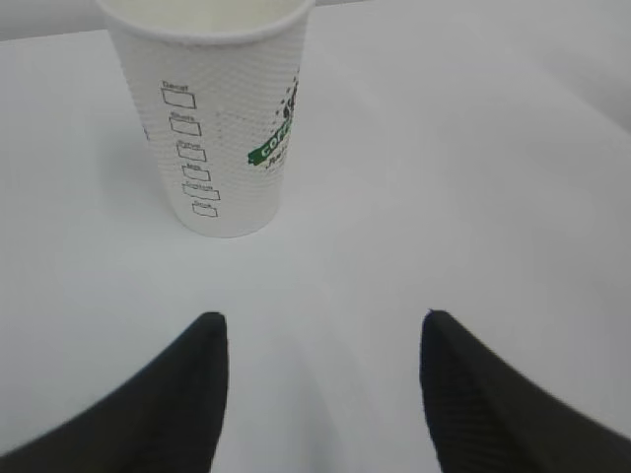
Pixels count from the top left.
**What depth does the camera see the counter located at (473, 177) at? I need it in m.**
0.283

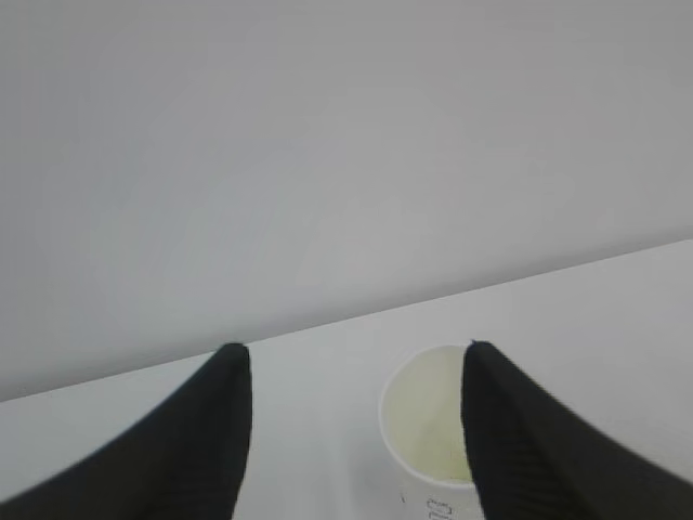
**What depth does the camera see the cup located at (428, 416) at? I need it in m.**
0.315

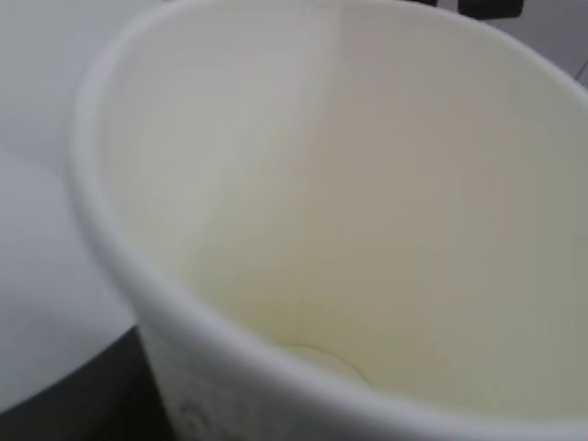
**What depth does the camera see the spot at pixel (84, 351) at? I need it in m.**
0.160

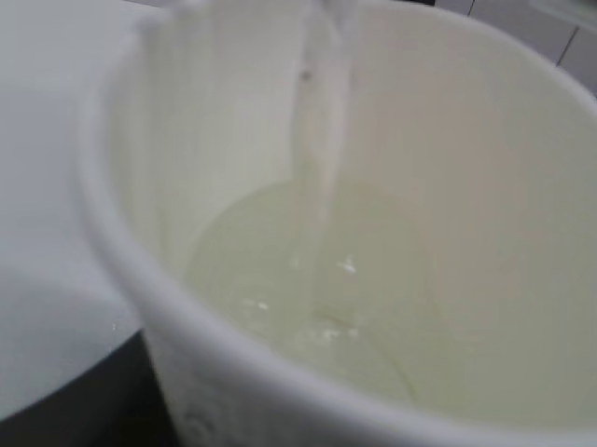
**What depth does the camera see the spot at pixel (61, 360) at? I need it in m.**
0.178

